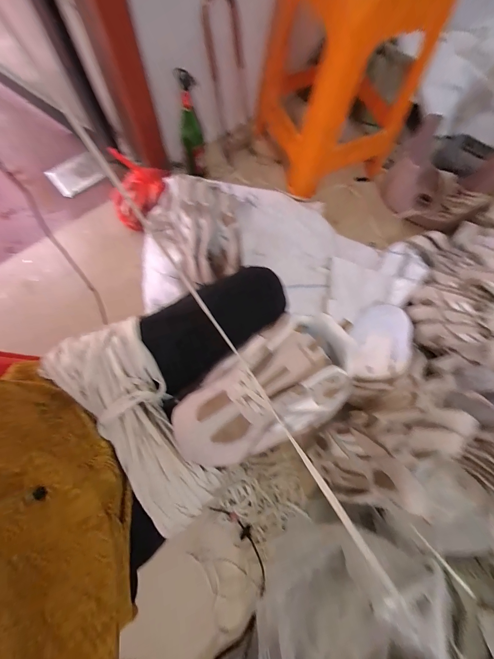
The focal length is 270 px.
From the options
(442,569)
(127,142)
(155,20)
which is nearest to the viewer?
(155,20)

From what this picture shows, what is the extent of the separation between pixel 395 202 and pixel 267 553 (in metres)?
1.060

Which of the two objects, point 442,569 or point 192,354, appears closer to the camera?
point 192,354

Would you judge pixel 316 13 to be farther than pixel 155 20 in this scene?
Yes

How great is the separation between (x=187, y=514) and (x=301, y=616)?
1.299ft

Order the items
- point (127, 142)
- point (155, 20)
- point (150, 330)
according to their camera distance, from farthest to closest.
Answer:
point (127, 142), point (155, 20), point (150, 330)

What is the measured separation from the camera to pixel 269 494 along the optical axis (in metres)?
0.670

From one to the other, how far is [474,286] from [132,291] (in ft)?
3.080

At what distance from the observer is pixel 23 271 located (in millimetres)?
737

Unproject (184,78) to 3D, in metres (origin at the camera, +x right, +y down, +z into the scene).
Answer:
(-0.140, -0.565, 0.610)

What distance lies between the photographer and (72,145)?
942 mm

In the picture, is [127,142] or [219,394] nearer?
[219,394]

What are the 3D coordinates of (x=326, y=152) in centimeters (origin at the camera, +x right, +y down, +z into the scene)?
(24.6, -54.9, 83.9)

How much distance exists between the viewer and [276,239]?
2.507 feet

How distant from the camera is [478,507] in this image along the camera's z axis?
0.567 metres

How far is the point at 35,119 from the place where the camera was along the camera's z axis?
2.932 ft

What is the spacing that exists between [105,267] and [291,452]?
2.404 ft

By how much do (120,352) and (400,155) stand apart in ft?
3.600

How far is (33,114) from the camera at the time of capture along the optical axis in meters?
0.878

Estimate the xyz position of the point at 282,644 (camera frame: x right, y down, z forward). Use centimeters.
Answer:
(6.4, 57.5, 49.4)

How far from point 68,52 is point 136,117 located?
7.17 inches

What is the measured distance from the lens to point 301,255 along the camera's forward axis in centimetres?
77.9

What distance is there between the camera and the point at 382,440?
0.572 meters
